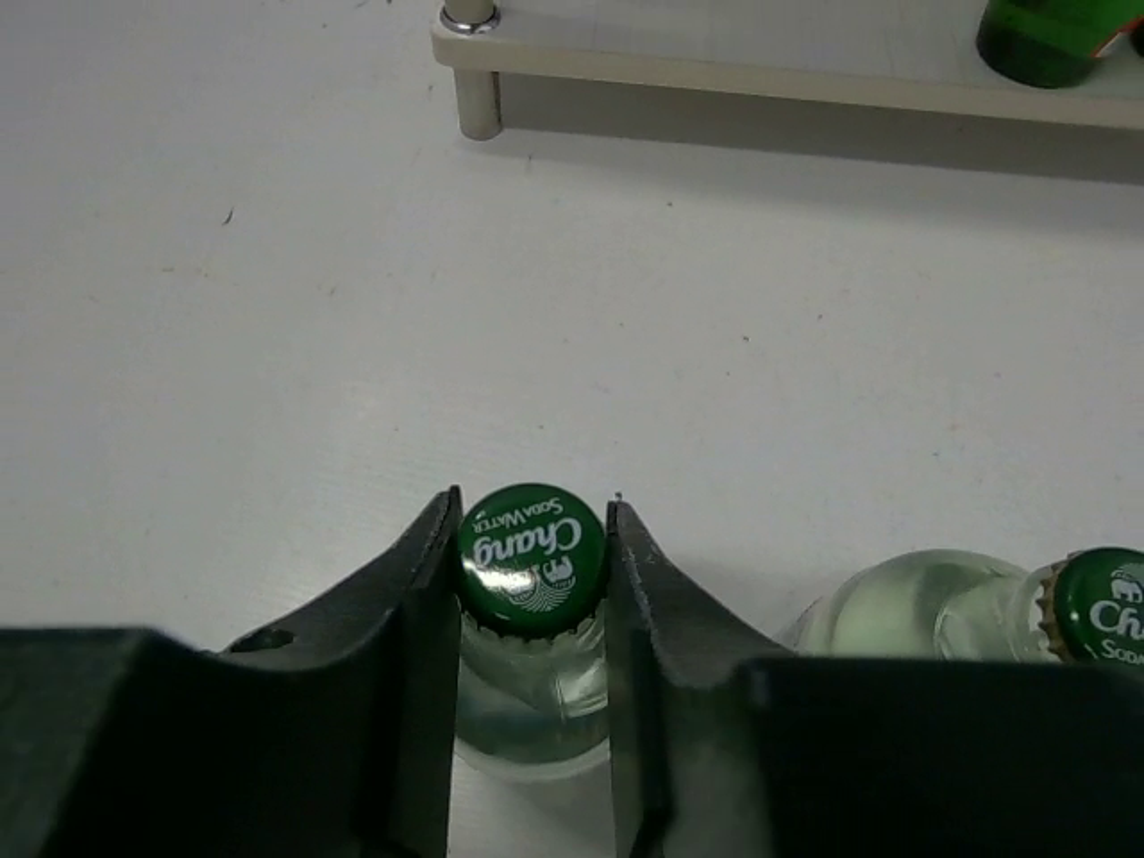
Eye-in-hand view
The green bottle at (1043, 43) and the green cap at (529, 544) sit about 37 centimeters from each other.
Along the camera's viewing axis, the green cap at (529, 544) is 12 centimeters out.
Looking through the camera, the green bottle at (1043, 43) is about 32 centimeters away.
